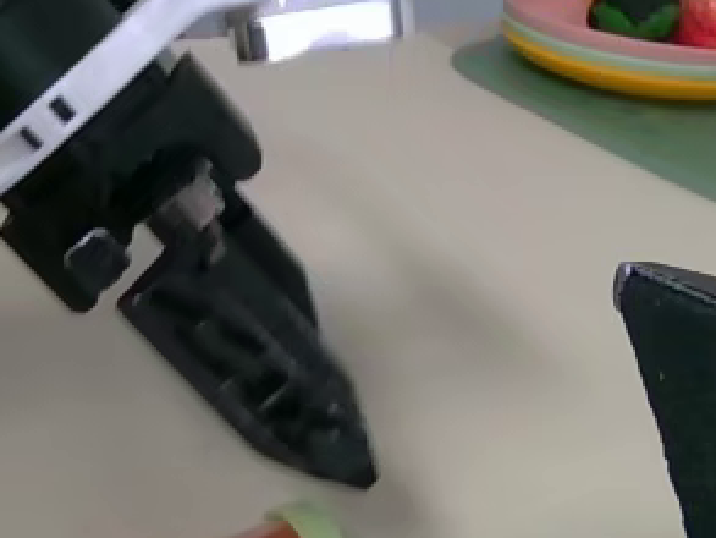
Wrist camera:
Give the depth of the surface at [494, 84] relative to the camera. Roughly is fine. Spell it out.
Seventy-one centimetres
Seen from the camera, which is farther off, the surface at [685, 372] or the surface at [191, 174]?
The surface at [191, 174]
How far back from the lens is the surface at [433, 487]? Roughly is fine. Spell it out.
Thirty-two centimetres
